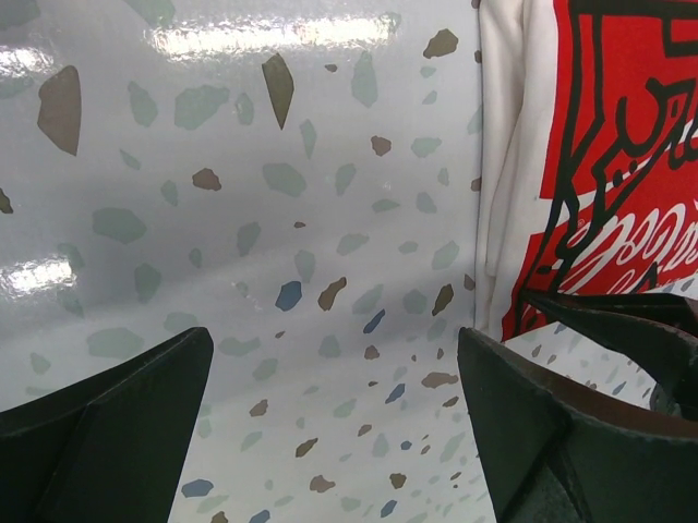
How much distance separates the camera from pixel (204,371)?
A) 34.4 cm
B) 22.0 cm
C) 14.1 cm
C
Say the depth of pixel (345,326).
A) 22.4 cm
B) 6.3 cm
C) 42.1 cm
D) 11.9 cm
A
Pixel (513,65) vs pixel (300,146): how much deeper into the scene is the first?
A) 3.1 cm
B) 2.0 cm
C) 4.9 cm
A
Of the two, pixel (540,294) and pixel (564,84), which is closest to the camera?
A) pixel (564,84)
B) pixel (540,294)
A
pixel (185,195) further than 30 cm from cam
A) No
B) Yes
A
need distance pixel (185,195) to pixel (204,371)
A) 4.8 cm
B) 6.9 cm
B
